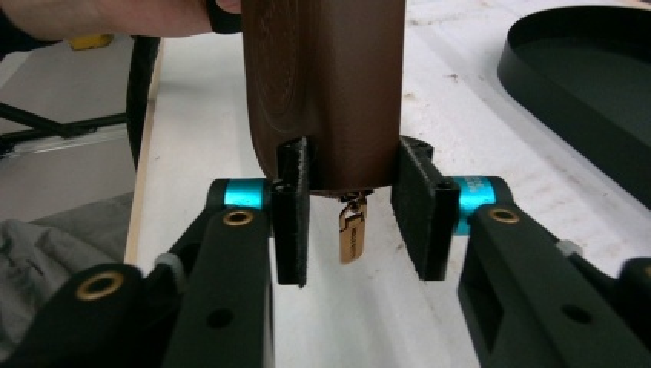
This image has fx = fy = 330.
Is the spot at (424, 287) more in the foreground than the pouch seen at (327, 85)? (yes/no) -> No
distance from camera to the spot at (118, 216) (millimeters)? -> Around 300 mm
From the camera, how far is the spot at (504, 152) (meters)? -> Around 0.221 m
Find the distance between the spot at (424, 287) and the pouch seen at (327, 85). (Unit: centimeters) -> Around 11.4 cm
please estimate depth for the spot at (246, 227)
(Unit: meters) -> Around 0.070 m
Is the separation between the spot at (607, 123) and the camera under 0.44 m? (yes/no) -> Yes
